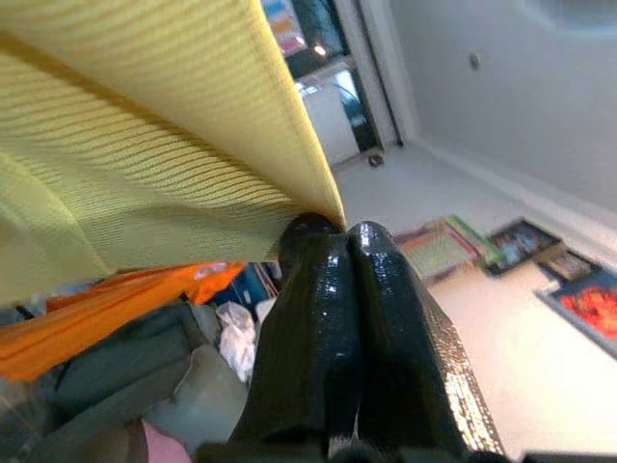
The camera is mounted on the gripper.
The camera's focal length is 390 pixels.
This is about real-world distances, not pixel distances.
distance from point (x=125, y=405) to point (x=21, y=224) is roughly 37.9 inches
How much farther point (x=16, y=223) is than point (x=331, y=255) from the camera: 1.2 inches.
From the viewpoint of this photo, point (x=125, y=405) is 35.5 inches away.
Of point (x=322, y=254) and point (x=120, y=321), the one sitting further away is point (x=120, y=321).
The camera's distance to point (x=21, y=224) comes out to 4.2 inches.
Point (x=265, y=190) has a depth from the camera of 3.7 inches.
